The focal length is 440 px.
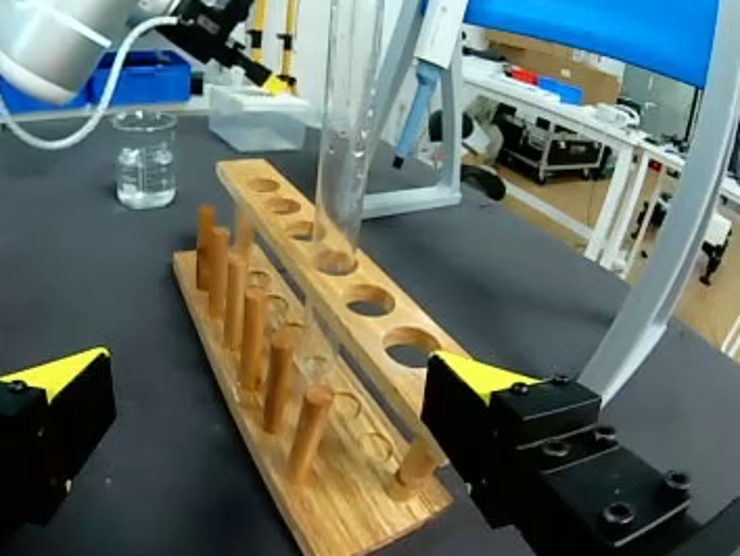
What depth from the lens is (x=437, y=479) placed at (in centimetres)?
19.5

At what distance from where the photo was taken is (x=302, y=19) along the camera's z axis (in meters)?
2.19

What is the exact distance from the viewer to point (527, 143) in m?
3.12

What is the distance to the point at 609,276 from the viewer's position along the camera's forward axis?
418 millimetres

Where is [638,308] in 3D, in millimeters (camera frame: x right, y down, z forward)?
(156, 24, 220)

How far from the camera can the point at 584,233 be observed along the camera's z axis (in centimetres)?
211.6

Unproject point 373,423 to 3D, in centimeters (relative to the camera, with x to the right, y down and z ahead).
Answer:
(0.4, 7.4, 21.7)

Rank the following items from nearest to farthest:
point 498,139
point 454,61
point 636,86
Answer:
point 454,61 < point 498,139 < point 636,86

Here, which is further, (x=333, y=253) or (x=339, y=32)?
(x=333, y=253)

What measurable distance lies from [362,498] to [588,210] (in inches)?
126.80

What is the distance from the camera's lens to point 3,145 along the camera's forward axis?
0.44 metres

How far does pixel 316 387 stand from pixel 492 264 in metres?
0.29

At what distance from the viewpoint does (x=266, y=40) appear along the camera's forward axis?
211.1cm

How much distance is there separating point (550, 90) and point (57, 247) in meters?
2.13

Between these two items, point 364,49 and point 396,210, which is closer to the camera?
point 364,49

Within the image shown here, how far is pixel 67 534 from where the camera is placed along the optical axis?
0.442 ft

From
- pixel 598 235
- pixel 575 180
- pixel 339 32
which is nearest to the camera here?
pixel 339 32

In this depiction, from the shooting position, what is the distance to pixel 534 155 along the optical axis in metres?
3.16

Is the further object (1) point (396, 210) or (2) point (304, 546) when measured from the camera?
(1) point (396, 210)

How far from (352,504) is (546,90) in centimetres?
214.3

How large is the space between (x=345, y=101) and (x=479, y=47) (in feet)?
11.50

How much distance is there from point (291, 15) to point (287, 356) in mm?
2051

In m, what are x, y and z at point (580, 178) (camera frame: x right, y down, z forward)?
(1.888, -0.770, 3.514)
